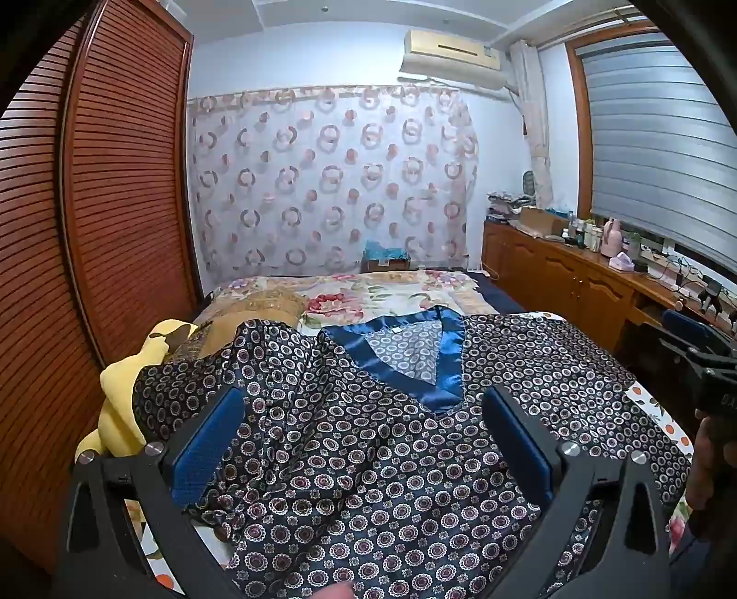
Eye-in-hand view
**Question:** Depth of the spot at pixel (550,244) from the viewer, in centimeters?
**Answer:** 142.2

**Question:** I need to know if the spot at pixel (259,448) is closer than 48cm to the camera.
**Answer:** yes

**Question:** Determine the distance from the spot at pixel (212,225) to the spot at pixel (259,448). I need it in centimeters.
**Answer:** 214.4

